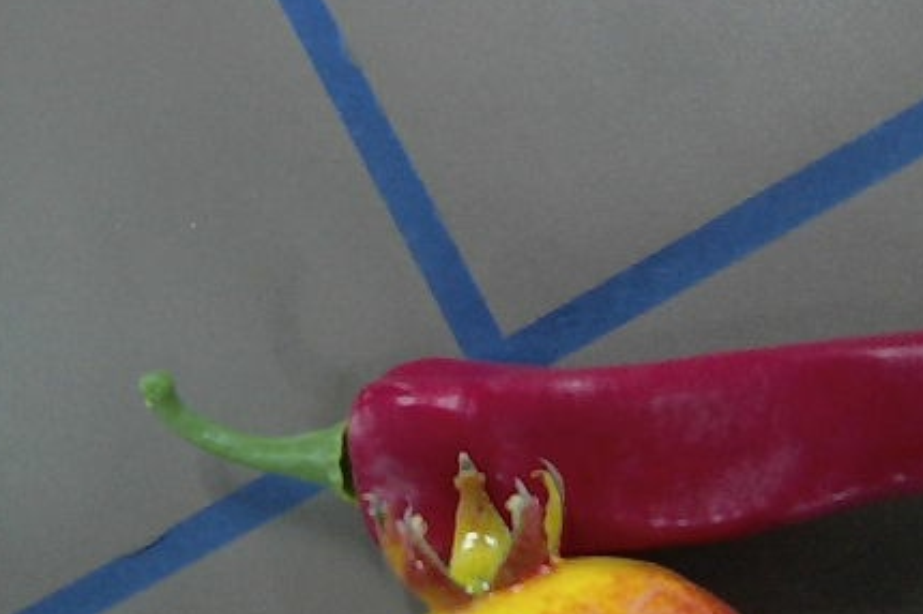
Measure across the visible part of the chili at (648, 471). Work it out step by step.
True size ≈ 3.1 cm
Edge pixels: (642, 365), (653, 545)
Apparent size = √((653 − 642)² + (545 − 365)²) = 180 px
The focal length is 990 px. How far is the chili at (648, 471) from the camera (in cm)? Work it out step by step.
Distance from the camera = focal length × true size ÷ apparent size = 990 × 3.1 ÷ 180 = 17.1 cm
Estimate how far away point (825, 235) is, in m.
0.197
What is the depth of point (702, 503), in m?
0.165
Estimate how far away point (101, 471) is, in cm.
24.5
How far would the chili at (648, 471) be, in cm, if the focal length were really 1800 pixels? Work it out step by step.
Distance from the camera = focal length × true size ÷ apparent size = 1800 × 3.1 ÷ 180 = 31.0 cm
